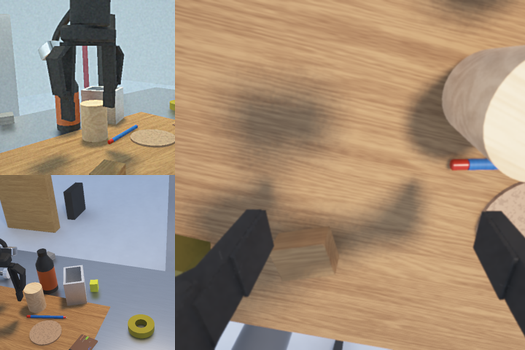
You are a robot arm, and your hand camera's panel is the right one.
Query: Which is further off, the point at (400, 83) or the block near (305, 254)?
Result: The block near (305, 254)
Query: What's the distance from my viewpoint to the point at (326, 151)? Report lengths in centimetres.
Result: Roughly 19cm
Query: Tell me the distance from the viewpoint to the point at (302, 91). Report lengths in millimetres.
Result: Roughly 173mm
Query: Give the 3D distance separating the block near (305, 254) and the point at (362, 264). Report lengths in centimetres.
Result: Roughly 6cm
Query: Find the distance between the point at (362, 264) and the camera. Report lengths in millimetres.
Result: Roughly 235mm
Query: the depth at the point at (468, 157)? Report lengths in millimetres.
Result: Roughly 178mm
